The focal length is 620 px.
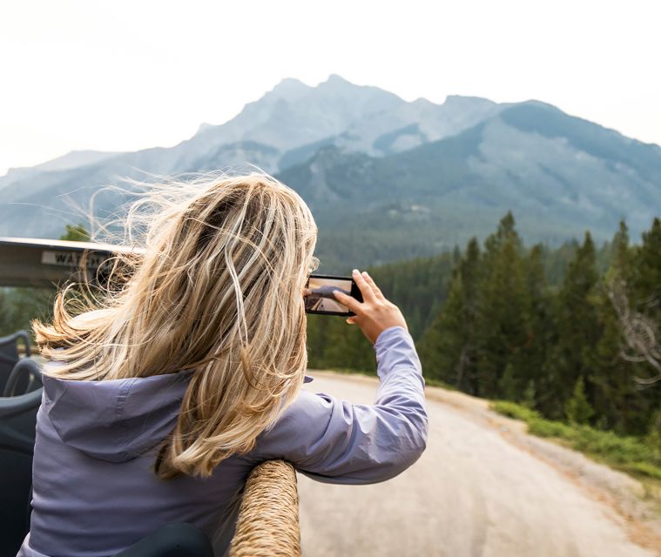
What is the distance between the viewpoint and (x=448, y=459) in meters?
7.44

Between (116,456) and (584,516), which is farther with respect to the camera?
(584,516)

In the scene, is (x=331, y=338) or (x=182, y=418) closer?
(x=182, y=418)

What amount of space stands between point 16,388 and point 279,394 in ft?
5.31

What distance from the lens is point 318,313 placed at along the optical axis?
4.59ft

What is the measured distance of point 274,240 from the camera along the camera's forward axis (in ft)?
3.69

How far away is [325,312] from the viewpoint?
4.69 feet

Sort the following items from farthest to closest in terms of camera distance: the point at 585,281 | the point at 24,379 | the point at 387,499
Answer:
the point at 585,281
the point at 387,499
the point at 24,379

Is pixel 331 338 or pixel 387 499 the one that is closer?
pixel 387 499

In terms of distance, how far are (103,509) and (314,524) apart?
4.06 meters

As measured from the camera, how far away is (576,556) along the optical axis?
4.56 m

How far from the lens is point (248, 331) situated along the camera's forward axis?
106cm

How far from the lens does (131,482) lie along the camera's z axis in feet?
3.52

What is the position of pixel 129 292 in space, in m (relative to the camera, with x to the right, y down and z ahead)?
(-0.40, 0.03, 1.25)

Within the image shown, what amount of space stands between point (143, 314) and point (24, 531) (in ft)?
3.61

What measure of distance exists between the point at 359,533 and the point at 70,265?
11.3 feet

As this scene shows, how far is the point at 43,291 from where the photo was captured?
218cm

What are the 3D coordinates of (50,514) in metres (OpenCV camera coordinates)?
(-0.50, 0.42, 1.12)

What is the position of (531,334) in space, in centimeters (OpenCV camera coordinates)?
(1404, 392, 4353)

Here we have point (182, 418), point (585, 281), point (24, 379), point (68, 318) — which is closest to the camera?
point (182, 418)

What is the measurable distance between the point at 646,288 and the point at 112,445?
36131 mm

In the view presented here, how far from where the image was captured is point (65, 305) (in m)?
1.63

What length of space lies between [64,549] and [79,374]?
0.30 metres
